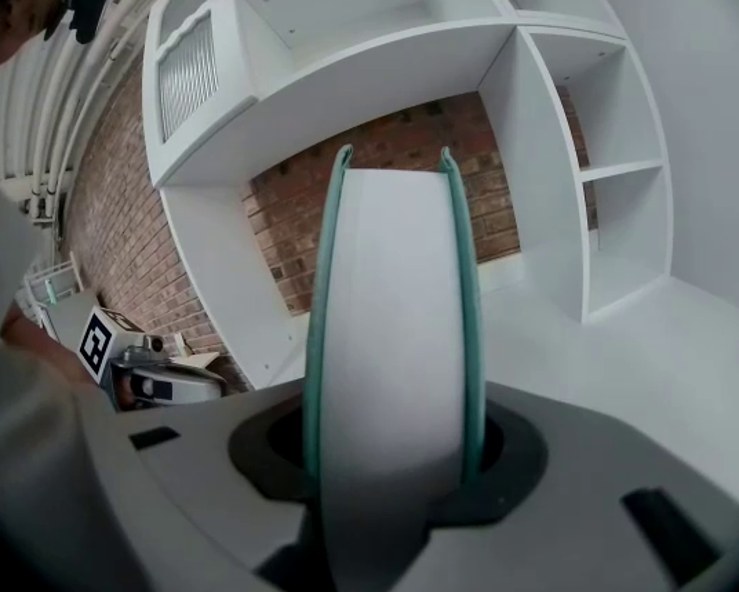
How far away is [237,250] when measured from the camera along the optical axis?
48.2cm

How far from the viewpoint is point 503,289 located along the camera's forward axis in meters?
0.496

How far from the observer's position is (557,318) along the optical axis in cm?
34.2

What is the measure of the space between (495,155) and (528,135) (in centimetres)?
22.1

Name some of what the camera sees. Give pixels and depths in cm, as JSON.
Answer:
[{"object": "brick wall", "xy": [412, 140], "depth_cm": 45.1}]

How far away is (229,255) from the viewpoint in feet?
1.494

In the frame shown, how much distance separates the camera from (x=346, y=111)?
32.7 cm

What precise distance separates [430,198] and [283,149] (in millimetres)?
500

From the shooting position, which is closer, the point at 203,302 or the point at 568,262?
the point at 568,262

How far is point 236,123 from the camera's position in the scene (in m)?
0.242

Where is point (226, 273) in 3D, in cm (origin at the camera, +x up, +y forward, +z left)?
(4.5, 44.1, 33.5)

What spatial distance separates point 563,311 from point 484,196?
35.3 centimetres

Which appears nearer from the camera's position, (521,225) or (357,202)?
(357,202)

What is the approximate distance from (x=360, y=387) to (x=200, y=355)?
126.3 centimetres

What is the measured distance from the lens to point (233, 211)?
47.6cm

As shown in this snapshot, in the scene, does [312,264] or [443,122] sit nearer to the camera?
[443,122]

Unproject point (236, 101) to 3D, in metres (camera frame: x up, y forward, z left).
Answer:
(0.276, 0.203, 0.204)

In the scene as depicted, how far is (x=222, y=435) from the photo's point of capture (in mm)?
44
